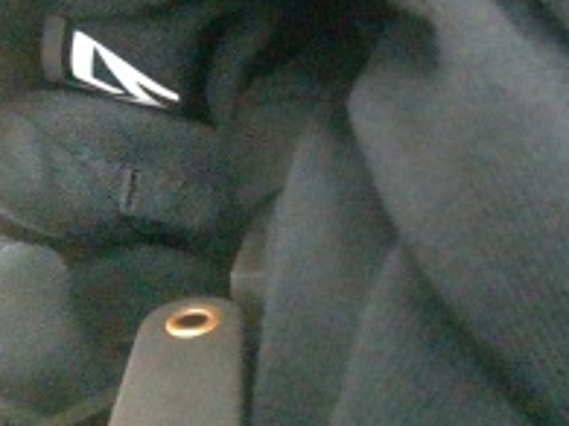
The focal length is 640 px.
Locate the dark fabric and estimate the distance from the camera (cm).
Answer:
(509, 191), 5.6 cm

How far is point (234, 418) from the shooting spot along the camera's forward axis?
0.070 m

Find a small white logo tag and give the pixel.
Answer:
(112, 71)

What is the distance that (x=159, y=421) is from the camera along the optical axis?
70 millimetres

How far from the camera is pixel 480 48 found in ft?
0.198

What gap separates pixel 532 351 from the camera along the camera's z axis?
0.054 m

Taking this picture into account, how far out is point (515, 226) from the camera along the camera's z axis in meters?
0.056
